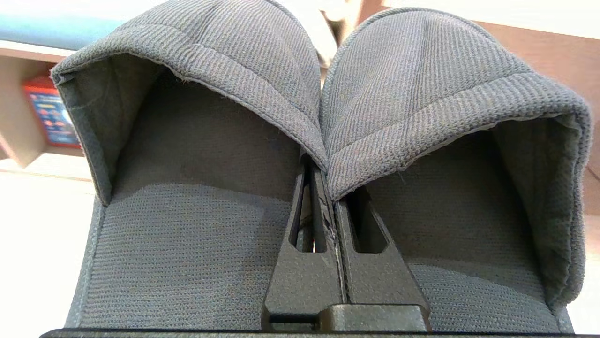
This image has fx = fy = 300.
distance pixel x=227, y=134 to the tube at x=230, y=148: not in frame
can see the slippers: yes
